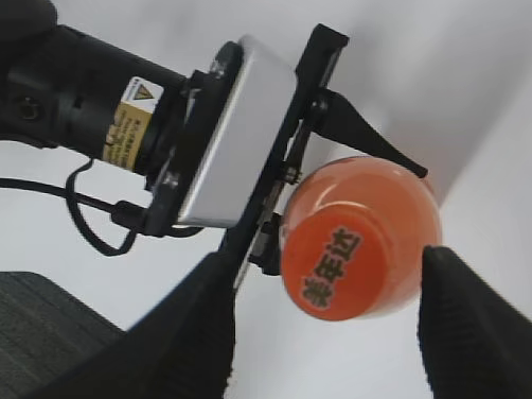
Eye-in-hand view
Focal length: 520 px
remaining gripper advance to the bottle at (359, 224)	0.02 m
